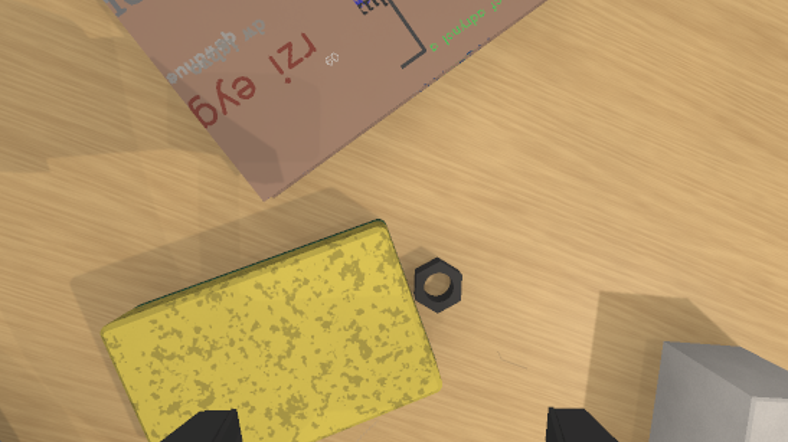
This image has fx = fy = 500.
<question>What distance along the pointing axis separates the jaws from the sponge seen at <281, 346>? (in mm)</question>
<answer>70 millimetres</answer>
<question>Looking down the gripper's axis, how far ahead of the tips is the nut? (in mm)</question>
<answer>102 millimetres</answer>
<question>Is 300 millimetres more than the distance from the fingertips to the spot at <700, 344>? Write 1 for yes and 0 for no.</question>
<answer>1</answer>
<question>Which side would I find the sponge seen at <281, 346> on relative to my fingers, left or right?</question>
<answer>Left</answer>
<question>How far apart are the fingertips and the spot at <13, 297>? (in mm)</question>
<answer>182 millimetres</answer>
